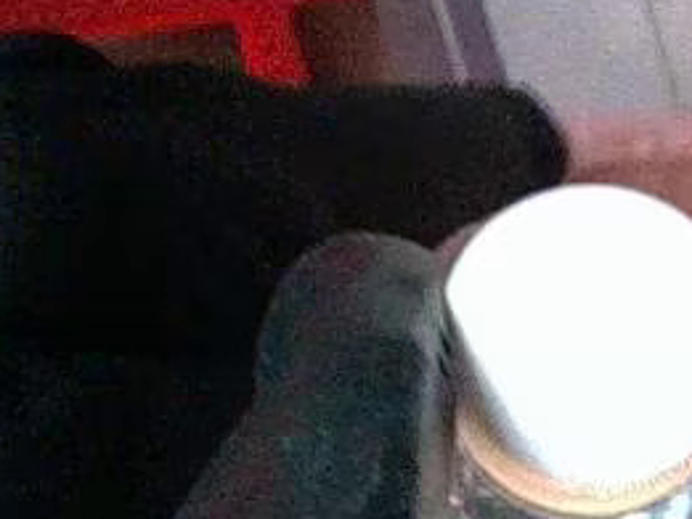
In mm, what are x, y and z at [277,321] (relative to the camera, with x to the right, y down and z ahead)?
(-5, 5, 84)

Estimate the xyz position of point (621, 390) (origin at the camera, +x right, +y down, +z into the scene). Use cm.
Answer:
(2.2, 1.0, 8.5)

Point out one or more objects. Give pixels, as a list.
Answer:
- small clear bottle [595, 385]

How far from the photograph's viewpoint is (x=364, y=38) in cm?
72.8

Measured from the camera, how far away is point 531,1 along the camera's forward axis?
2.272 feet

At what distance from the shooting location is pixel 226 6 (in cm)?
60.9

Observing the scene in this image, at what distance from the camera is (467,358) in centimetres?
8.9

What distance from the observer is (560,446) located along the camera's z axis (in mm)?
85

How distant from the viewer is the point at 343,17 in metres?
0.73

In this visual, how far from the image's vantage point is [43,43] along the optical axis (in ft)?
0.94

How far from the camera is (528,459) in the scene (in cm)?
8.7
